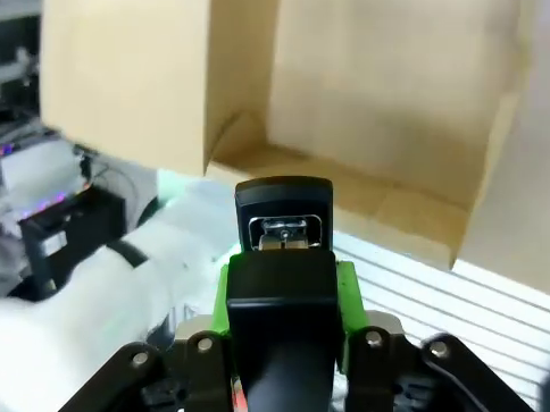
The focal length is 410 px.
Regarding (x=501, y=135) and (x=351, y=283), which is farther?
(x=501, y=135)

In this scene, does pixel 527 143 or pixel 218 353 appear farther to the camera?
pixel 527 143

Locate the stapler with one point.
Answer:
[282, 249]

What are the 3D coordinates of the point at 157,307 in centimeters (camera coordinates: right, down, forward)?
(-13.8, 12.0, 46.5)

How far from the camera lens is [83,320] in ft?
1.18

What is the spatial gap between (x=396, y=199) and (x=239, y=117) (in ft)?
0.43

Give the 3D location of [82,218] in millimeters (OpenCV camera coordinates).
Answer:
(-1004, 72, 1998)

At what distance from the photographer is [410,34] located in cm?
26.1

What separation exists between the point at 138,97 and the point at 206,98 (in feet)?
0.20

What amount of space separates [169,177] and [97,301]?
0.28 metres

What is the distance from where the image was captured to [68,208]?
82.30 inches

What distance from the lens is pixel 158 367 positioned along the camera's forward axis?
3.80 inches

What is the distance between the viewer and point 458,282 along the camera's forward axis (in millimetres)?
476

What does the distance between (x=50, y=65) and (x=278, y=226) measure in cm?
32.3

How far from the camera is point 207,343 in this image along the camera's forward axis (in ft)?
0.34

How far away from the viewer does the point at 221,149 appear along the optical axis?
0.30m

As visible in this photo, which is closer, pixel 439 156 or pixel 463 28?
pixel 463 28

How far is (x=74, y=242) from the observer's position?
1982mm
